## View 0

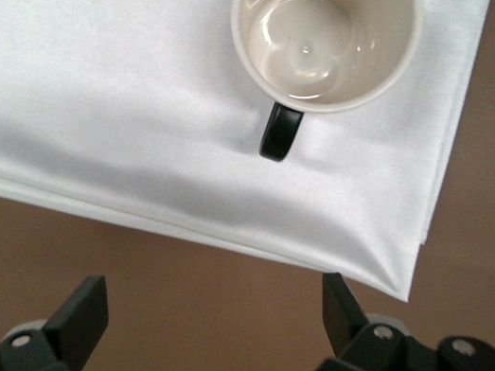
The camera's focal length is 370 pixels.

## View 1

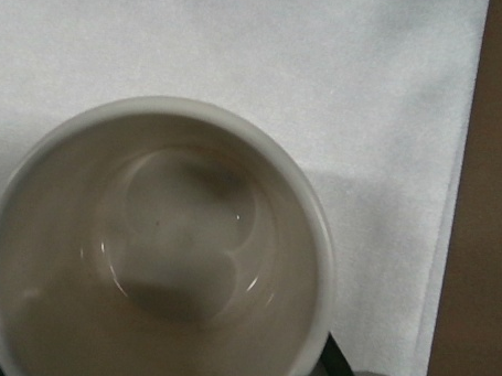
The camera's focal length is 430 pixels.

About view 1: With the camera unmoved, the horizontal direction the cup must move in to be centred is right.
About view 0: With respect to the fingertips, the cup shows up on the right side of the frame.
